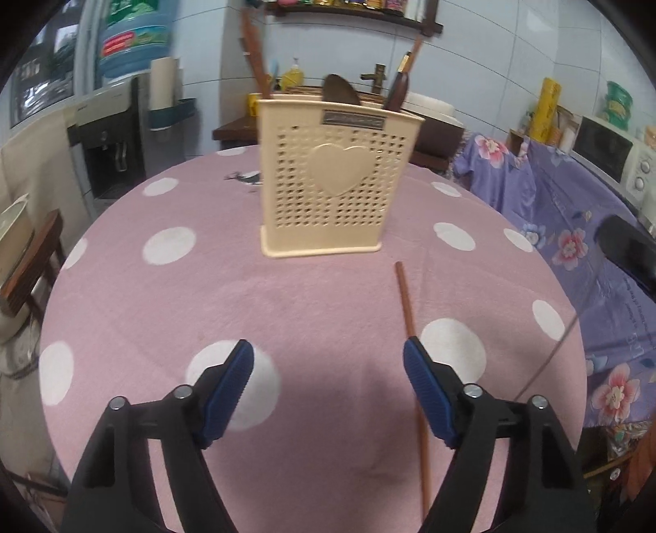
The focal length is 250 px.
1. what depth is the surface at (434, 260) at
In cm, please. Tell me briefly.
The camera is separated from the surface at (434, 260) by 29 centimeters.
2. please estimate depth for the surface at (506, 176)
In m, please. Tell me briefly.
Seen from the camera, the surface at (506, 176) lies at a depth of 0.64 meters.
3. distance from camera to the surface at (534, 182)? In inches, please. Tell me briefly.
Seen from the camera, the surface at (534, 182) lies at a depth of 28 inches.
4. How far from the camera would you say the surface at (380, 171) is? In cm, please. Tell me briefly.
Seen from the camera, the surface at (380, 171) lies at a depth of 21 centimeters.
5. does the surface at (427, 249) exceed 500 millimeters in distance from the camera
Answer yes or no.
no
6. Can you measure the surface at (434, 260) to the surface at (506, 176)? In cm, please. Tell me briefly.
The real-world distance between the surface at (434, 260) and the surface at (506, 176) is approximately 66 centimeters.
